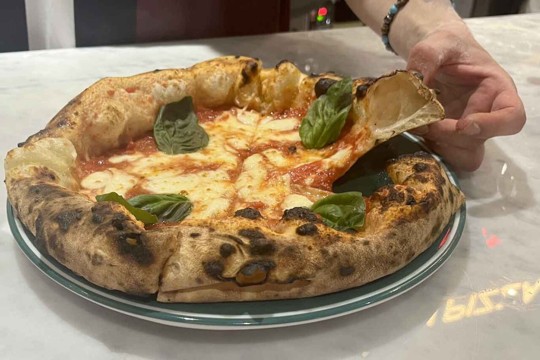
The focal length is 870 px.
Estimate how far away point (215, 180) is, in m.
0.620
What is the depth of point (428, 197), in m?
0.557
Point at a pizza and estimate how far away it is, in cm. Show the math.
Position in the image: (231, 182)
Edges: (8, 189), (445, 176)
Size in the image = sqrt((445 - 8)^2 + (189 - 176)^2) = 437 px
Physical size ≈ 30.0 cm
Depth = focal length * physical size / size in the image = 870 * 30.0 / 437 = 59.7 cm
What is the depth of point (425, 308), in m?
0.547
